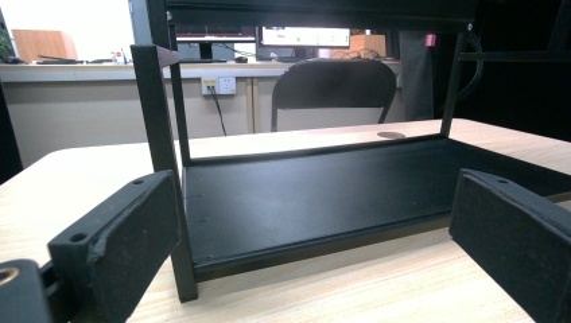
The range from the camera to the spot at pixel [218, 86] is 1.51 m.
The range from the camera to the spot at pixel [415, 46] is 1.49 m.
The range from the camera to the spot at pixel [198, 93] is 1.50 m.
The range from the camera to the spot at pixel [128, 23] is 3.06 m.
